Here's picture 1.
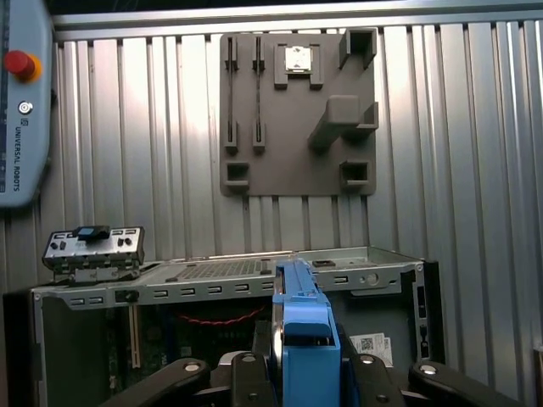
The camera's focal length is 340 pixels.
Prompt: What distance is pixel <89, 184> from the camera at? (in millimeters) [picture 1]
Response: 446

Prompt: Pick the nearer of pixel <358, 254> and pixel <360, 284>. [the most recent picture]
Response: pixel <360, 284>

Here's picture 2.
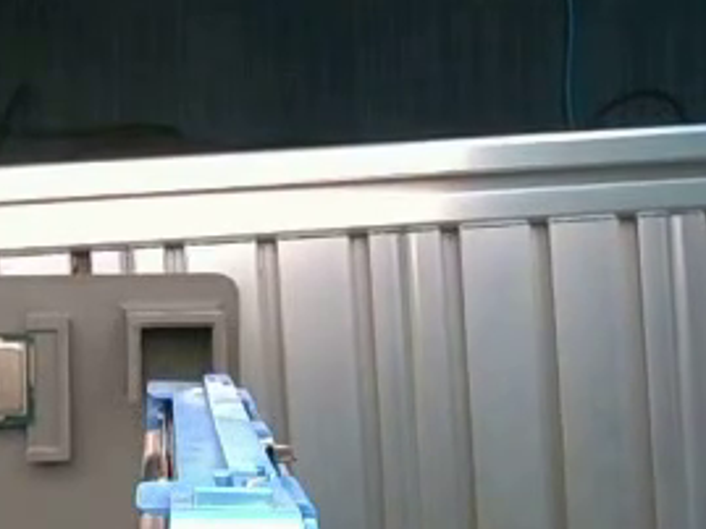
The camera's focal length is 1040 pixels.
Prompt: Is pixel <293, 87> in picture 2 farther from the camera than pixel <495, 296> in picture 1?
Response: yes

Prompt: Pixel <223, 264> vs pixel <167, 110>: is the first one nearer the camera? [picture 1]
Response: yes

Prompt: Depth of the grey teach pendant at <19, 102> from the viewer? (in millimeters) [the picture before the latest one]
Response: 411

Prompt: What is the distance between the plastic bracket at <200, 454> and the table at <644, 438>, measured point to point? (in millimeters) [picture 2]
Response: 355

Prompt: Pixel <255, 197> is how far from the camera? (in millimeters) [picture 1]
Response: 447

